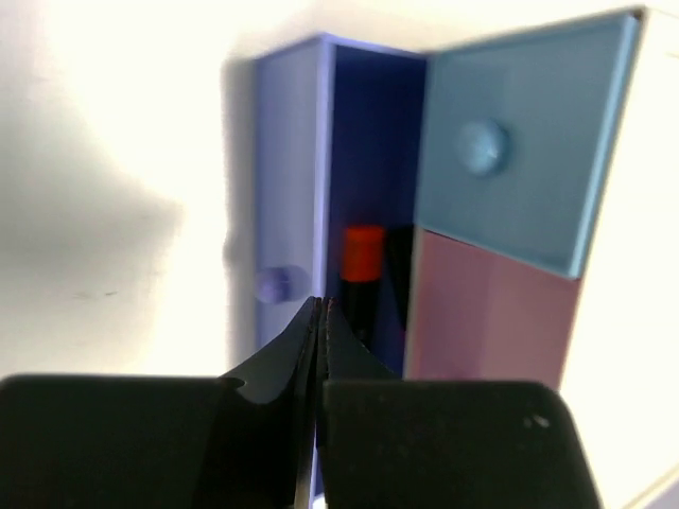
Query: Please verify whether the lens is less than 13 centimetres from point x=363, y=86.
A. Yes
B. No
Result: B
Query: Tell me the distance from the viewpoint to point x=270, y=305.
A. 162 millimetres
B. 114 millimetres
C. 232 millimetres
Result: C
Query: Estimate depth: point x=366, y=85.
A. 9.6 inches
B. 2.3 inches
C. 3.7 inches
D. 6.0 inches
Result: A
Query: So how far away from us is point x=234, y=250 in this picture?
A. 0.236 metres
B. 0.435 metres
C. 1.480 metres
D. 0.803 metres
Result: A
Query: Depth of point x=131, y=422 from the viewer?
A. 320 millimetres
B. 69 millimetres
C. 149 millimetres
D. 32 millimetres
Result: D
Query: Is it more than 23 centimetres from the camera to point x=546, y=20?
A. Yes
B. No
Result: A
